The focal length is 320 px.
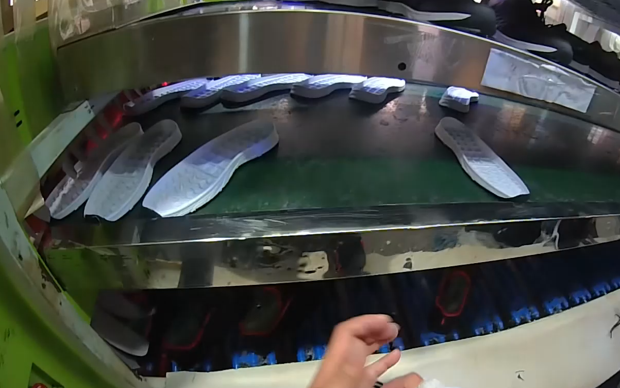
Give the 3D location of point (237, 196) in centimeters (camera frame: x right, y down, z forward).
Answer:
(-10.1, 0.2, 43.2)

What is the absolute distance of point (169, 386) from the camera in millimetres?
477

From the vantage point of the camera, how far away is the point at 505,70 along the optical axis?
0.364 m

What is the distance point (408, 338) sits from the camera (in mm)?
634

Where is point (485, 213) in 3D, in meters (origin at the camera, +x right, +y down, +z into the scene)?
(0.251, 0.024, 0.406)

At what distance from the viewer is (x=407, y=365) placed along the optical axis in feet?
1.734

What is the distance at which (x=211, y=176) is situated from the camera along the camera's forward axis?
18.31 inches

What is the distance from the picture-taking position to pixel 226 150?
0.518 m

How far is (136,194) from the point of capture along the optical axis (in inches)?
16.48

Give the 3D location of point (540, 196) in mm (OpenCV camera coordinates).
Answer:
(427, -6, 479)

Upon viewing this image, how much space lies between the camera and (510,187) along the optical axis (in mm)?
468

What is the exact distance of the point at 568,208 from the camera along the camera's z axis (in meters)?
0.435
